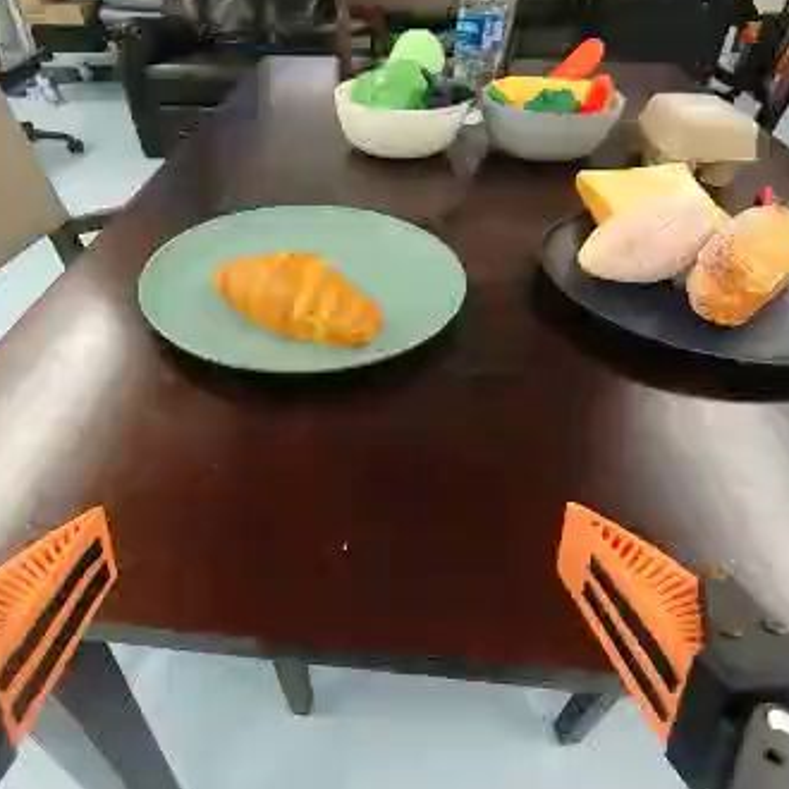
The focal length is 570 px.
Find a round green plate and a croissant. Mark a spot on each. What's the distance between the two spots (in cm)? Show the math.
Round green plate: pixel (390, 257), depth ≈ 49.5 cm
Croissant: pixel (290, 292), depth ≈ 40.0 cm
Difference across the image ≈ 9.4 cm
Depth difference = 49.5 - 40.0 = 9.5 cm
Total distance = sqrt(difference across the image^2 + depth difference^2) = sqrt(9.4^2 + 9.5^2) = 13.4 cm
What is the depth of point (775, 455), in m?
0.333
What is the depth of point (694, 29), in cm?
271.9
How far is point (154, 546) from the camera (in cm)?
28.7
